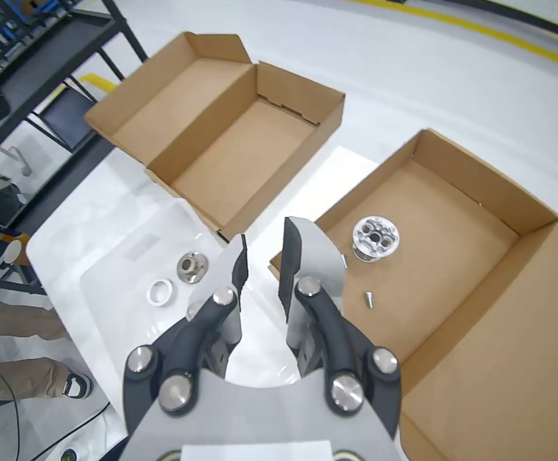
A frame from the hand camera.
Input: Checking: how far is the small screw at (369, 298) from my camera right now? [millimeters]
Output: Looks like 326 millimeters.
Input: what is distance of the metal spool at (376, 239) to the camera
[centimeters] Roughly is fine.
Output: Estimated at 31 centimeters.
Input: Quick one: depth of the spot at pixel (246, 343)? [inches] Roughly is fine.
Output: Roughly 14 inches.
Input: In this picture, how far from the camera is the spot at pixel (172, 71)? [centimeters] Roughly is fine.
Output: That's 53 centimeters.
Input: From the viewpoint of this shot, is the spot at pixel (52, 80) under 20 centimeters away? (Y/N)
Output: N
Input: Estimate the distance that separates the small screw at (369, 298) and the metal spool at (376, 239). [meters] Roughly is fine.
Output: Somewhere around 0.08 meters.
